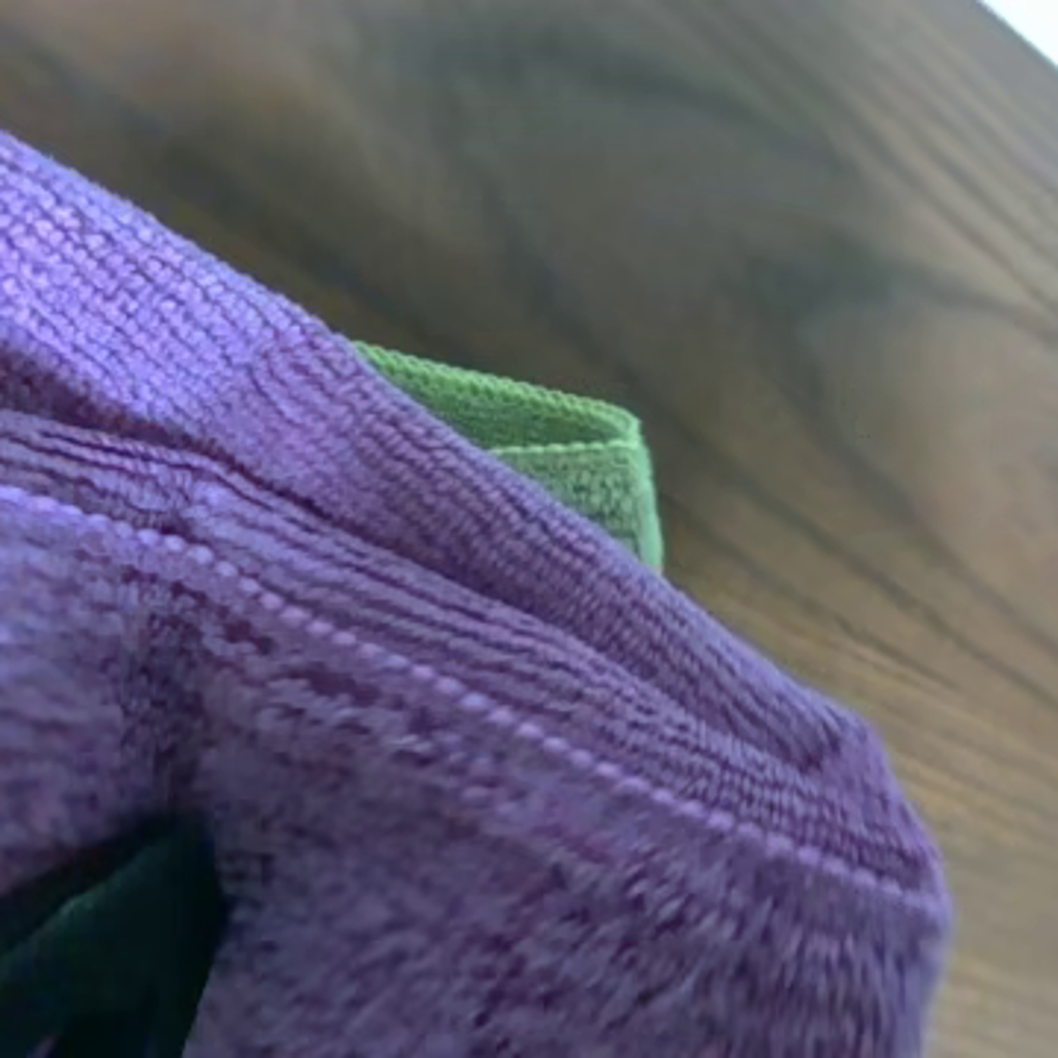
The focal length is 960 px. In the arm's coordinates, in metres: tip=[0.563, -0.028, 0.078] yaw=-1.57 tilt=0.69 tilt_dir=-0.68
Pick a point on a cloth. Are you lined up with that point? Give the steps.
Cloth: pixel (130, 577)
Going straight down, the gripper lands at: (621, 860)
Offset right in the picture ≈ -0.046 m
Offset up in the picture ≈ 0.029 m
Picture right, in the arm's axes = (cos(yaw), sin(yaw)) = (cos(-1.57), sin(-1.57)) = (0.001, -1.000)
Picture up, in the arm's axes = (-sin(yaw), cos(yaw)) = (1.000, 0.001)
Move = offset right × picture right + offset up × picture up = -0.046 × (0.001, -1.000) + 0.029 × (1.000, 0.001) = (0.029, 0.046) m
Goal = tip + move = (0.563, -0.028) + (0.029, 0.046) = (0.592, 0.018) m
Distance to move = √(0.029² + 0.046²) = 0.054 m
Lined up (within 0.02 m)? 0.054 ≥ 0.02, so no
